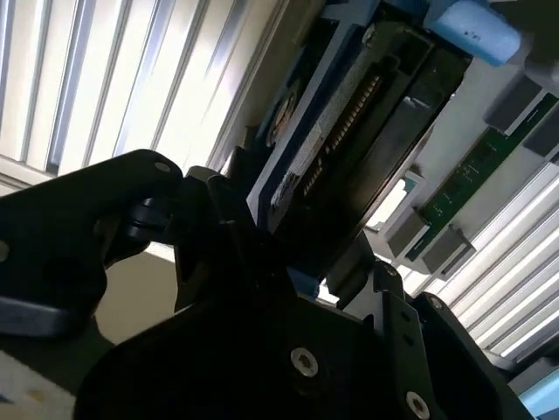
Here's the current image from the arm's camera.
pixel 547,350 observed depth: 14 inches
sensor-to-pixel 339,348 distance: 3 inches
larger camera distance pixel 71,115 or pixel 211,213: Pixel 71,115
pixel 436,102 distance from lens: 3 inches
